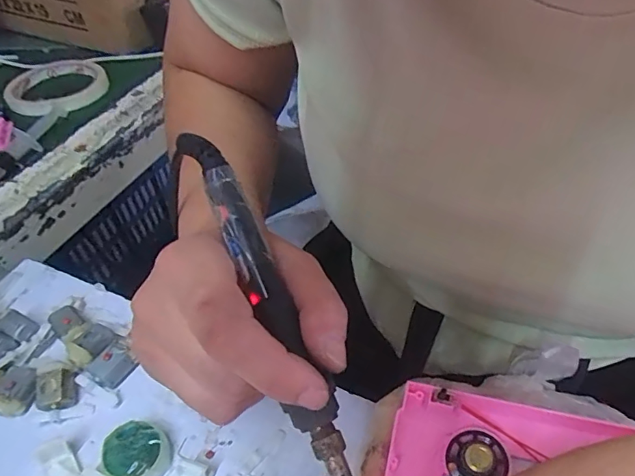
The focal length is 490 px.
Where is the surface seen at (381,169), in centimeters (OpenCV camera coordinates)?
(3.2, -3.3, 24.1)

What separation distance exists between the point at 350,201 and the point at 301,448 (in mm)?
140

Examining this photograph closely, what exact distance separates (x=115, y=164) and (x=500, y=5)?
380 mm

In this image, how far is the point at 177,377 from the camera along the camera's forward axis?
0.200 metres

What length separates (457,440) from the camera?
219 mm

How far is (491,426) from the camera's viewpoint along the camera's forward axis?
0.728 feet

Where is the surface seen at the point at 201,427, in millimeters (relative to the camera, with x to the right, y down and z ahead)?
(-67, 110, 278)

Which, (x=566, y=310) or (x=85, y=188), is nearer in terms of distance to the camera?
(x=566, y=310)

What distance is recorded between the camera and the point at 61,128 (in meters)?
0.502

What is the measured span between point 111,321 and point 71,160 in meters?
0.179

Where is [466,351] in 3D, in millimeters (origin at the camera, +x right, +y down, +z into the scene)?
(107, 82, 337)

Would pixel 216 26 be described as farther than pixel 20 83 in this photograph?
No

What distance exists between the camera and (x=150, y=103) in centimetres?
51.6

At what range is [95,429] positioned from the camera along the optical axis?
0.282 m

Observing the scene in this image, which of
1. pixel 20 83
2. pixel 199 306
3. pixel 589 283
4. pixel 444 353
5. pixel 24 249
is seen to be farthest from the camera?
pixel 20 83

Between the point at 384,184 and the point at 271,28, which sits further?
the point at 271,28

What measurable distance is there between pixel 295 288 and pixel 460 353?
0.184 metres

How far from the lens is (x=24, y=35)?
63.0 centimetres

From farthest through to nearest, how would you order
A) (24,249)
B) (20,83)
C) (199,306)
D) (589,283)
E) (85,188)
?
(20,83) → (85,188) → (24,249) → (589,283) → (199,306)

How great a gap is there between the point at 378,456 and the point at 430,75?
0.563ft

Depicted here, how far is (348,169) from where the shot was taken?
0.853ft

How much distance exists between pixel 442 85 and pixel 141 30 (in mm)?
499

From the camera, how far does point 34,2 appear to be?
0.606m
